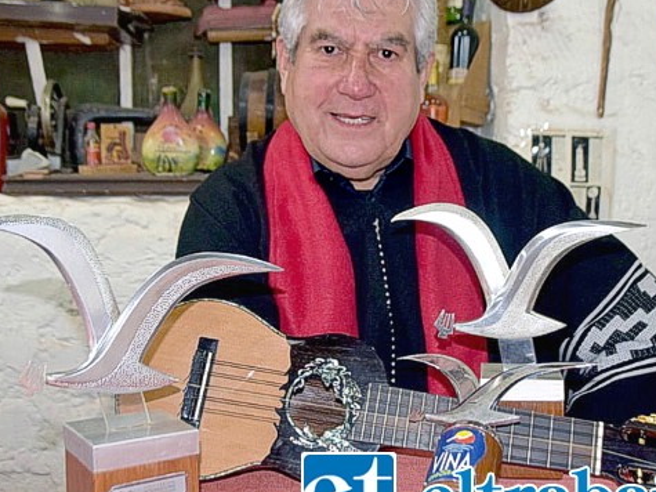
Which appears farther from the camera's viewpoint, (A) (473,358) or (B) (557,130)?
(B) (557,130)

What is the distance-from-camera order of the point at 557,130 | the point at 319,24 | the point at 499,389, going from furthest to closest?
the point at 557,130 > the point at 319,24 > the point at 499,389

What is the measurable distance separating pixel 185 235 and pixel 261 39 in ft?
3.46

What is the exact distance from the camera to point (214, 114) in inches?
88.4

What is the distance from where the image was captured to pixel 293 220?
124cm

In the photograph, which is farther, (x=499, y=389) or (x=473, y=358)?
(x=473, y=358)

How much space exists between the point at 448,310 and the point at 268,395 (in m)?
0.39

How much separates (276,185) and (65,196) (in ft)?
2.75

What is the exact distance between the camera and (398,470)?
3.15ft

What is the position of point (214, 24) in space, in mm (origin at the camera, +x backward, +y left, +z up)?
(-2108, 320, 630)

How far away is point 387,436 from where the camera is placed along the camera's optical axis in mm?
886

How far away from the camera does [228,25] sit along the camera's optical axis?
2099mm

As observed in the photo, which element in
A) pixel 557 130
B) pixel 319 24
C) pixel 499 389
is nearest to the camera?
pixel 499 389

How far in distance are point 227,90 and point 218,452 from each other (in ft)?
5.02

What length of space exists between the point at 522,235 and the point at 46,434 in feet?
4.32

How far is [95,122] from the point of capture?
2.06 m

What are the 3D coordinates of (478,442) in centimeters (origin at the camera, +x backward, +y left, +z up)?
(-78, -16, -21)

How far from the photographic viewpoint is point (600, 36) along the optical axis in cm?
180

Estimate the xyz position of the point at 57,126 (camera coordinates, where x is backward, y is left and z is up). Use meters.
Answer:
(-2.07, 0.74, 0.33)

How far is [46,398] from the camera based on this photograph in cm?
187

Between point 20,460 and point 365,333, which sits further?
point 20,460

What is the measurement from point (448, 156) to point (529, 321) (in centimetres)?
53

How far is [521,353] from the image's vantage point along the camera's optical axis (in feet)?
2.97
